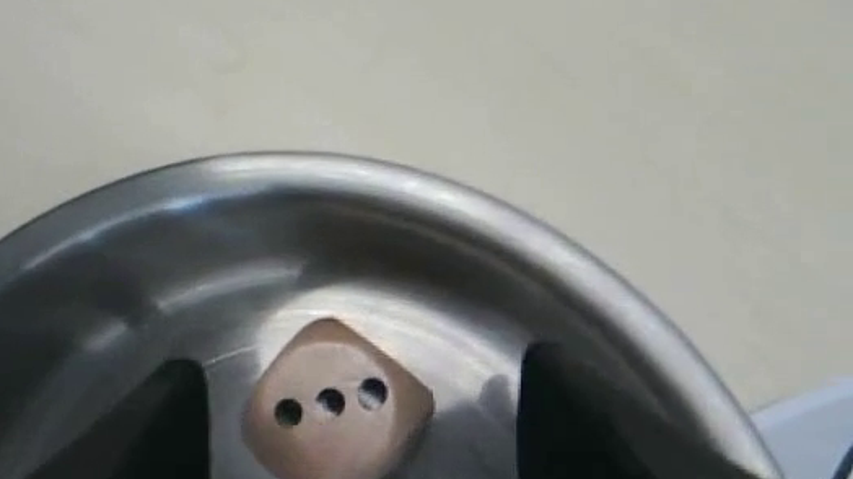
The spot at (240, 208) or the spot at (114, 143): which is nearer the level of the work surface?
It's the spot at (114, 143).
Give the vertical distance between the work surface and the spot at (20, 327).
Its height is 0.031 m.
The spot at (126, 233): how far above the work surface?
It's 0.039 m up.
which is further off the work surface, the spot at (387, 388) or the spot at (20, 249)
It's the spot at (20, 249).
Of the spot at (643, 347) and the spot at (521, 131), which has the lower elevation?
It's the spot at (521, 131).
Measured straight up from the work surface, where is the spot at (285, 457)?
It's 0.026 m up.
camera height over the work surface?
The camera is at 0.182 m.
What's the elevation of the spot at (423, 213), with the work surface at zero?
It's 0.041 m up.
